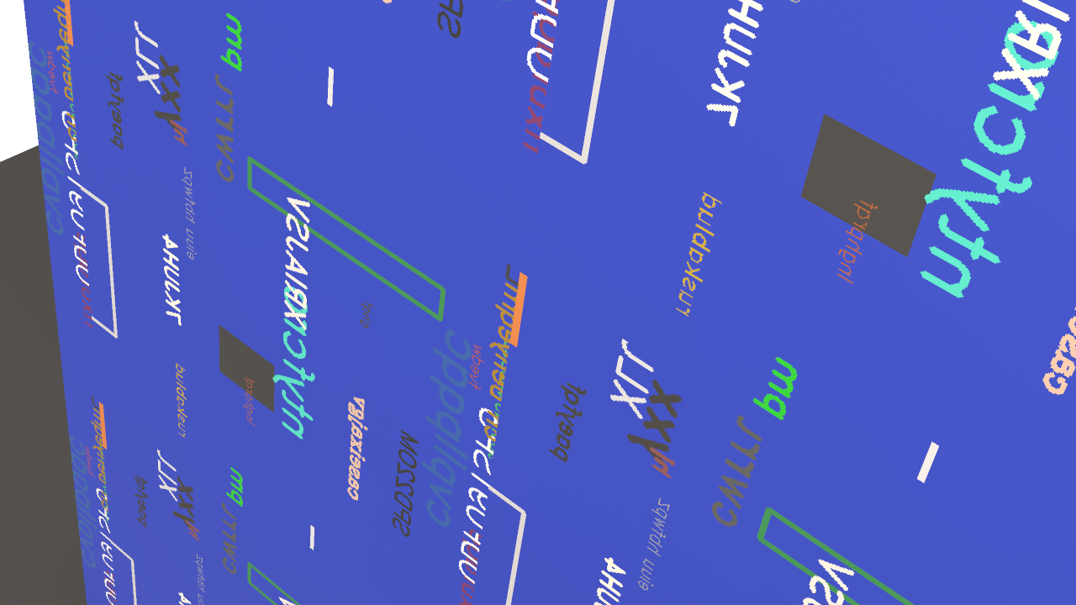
distance from the surface at (102, 275) to the surface at (32, 214): 8.3 inches
distance from the surface at (228, 302) to the surface at (620, 290): 3.4 inches
distance from the surface at (281, 514) to the surface at (540, 238): 3.9 inches
the surface at (53, 445) camera range: 16.2 inches
the surface at (32, 214) distance to camera: 18.8 inches
camera-to-surface at (540, 238) distance: 7.9 inches
further back: the surface at (620, 290) or the surface at (281, 514): the surface at (281, 514)
the surface at (228, 302) observed depth: 10.2 inches
